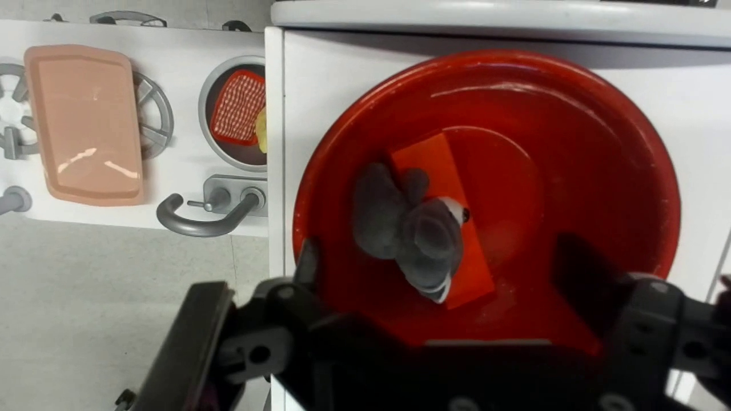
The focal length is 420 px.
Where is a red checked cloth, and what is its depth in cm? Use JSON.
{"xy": [242, 97], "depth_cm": 60.3}
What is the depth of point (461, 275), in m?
0.219
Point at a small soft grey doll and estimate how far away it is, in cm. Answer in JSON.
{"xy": [407, 232], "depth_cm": 18.3}
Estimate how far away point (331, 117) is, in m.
0.219
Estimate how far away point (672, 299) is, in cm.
11.0
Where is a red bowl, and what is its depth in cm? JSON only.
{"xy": [562, 158], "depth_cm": 20.1}
